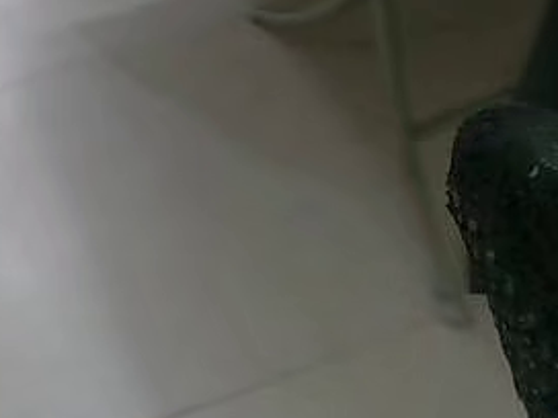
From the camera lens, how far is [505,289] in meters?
0.092

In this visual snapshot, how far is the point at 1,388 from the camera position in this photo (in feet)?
2.971

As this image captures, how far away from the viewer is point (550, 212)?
0.085 m

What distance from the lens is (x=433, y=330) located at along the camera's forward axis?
93.4 centimetres

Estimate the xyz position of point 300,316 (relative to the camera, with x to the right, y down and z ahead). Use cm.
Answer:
(2.0, 11.3, 94.3)

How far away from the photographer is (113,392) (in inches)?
35.63

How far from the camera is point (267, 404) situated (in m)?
0.900

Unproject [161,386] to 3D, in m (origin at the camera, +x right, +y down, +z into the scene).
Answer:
(-0.126, 0.186, 0.909)

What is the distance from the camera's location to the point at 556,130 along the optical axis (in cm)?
9.1

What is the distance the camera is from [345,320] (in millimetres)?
940

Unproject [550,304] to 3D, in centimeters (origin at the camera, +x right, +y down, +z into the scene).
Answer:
(2.5, 0.8, 8.5)

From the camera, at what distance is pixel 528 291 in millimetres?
88
